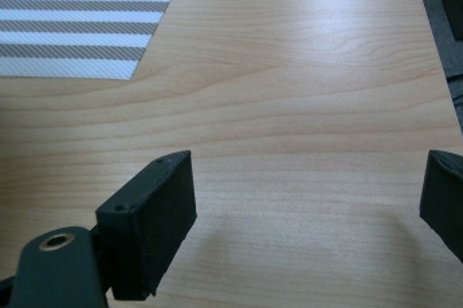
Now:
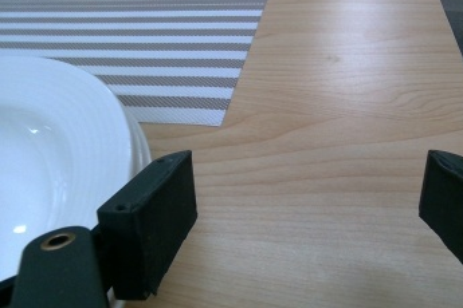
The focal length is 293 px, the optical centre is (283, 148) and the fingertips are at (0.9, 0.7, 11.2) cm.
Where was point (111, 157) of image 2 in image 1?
out of view
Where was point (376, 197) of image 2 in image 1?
[307, 159]
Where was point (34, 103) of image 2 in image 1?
out of view
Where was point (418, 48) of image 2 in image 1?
out of view
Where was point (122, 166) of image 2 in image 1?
out of view
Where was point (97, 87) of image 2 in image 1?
out of view
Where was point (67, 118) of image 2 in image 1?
out of view
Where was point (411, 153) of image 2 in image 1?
[354, 107]
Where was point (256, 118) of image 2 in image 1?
[175, 69]
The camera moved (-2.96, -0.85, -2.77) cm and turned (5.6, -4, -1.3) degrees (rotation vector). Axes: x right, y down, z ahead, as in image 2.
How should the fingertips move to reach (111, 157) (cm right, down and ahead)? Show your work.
Match in image 1: out of view, so can't triangulate
Estimated depth ≈ 12.1 cm
Right of the camera = (x - centre x) × depth / focal length = (111 - 283) × 12.1 / 293 = -7.1 cm
Down from the camera = (y - centre y) × depth / focal length = (157 - 148) × 12.1 / 293 = 0.4 cm
Offset = (right, down, depth) - fingertips = (-7.1, 0.4, 12.1) - (0.9, 0.7, 11.2) = (-8.0, -0.3, 0.9) cm
Would closing now pinch that exact spot? no
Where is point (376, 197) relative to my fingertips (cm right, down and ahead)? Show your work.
Match in image 1: (307, 159)
Lens distortion: small
Without the rotation = (307, 159) rotated by (-5.6, 4, 1.3) degrees = (327, 189)
Shift in x = 327 - 376 = -49 px
Pixels from centre = 327 - 283 = 44 px
Depth = (focal length × move right - pixels from centre × move ahead) / shift = (293 × (-2.96) - 44 × (-2.77)) / (-49) = (-867.28 - (-121.88)) / (-49) = -745.4 / (-49) = 15.2 cm
Right of the camera = (x - centre x) × depth / focal length = (376 - 283) × 15.2 / 293 = 4.8 cm
Down from the camera = (y - centre y) × depth / focal length = (197 - 148) × 15.2 / 293 = 2.5 cm
Offset = (right, down, depth) - fingertips = (4.8, 2.5, 15.2) - (0.9, 0.7, 11.2) = (3.9, 1.8, 4.0) cm
Would closing now pinch that exact spot? no
